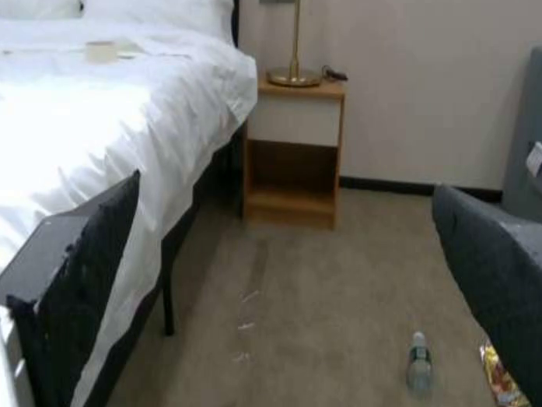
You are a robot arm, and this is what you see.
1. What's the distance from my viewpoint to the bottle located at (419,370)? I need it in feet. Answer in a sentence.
The depth is 3 feet.
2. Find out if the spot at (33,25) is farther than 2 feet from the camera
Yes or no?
yes
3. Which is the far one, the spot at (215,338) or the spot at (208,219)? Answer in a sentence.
The spot at (208,219) lies farther out.
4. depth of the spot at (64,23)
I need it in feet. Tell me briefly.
Roughly 4 feet.
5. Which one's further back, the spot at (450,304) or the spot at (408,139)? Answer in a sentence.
The spot at (408,139) is deeper.
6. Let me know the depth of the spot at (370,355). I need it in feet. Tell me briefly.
Roughly 4 feet from the viewpoint.
